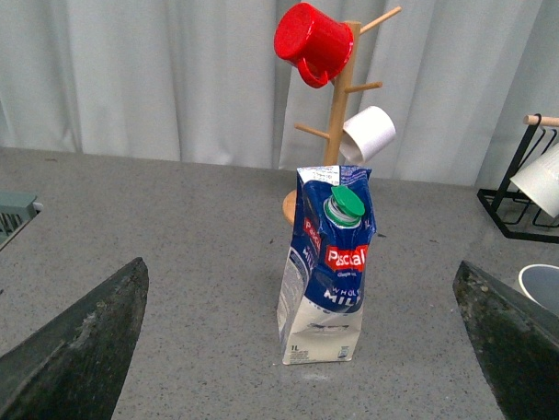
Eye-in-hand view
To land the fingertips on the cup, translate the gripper 27.9 cm right, 19.7 cm down and 20.5 cm forward.
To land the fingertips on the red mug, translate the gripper 4.6 cm right, 1.8 cm up and 36.4 cm forward.
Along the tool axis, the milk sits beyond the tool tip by 15.1 cm.
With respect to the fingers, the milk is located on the right.
